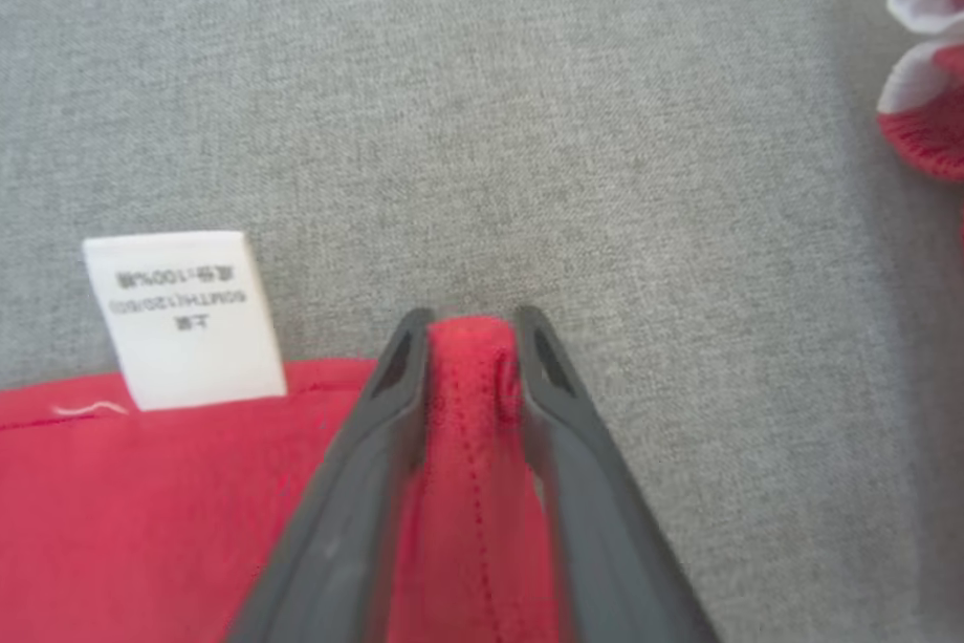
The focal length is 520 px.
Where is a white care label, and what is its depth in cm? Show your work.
Pixel: (177, 283)
Opposite edges: (111, 335), (265, 297)
Size in pixels = sqrt((265 - 111)**2 + (335 - 297)**2) = 159 px
True size ~ 2.7 cm
Depth = focal length * true size / size in pixels = 520 * 2.7 / 159 = 8.8 cm
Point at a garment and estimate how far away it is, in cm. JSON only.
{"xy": [46, 517], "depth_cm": 9.6}
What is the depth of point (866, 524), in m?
0.100
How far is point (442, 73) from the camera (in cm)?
12.0
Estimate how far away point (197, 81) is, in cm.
12.1
